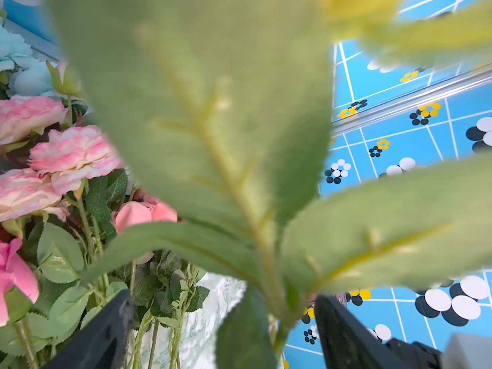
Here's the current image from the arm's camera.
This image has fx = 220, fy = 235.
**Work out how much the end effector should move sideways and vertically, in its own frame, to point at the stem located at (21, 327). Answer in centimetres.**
15.6 left, 9.1 down

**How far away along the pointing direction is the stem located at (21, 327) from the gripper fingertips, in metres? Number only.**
0.044

